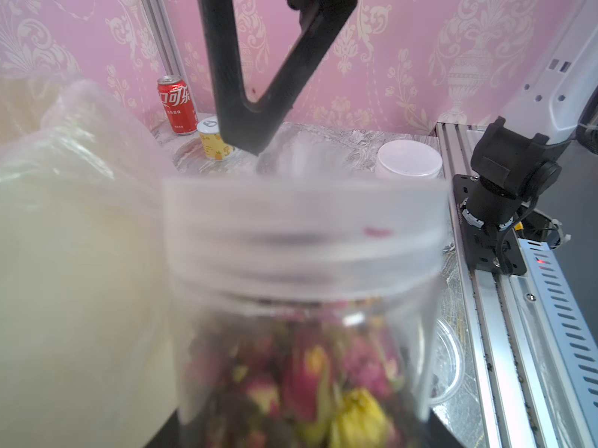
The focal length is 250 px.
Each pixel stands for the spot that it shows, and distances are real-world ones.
Query: Please estimate how far the spot at (22,370) lies from the spot at (232,59).
Result: approximately 10.6 cm
Query: At what distance from the camera does the spot at (276,115) appear?
Result: approximately 8.9 cm
Query: So how far is the spot at (307,140) from the spot at (577,420)?
Result: approximately 57.0 cm
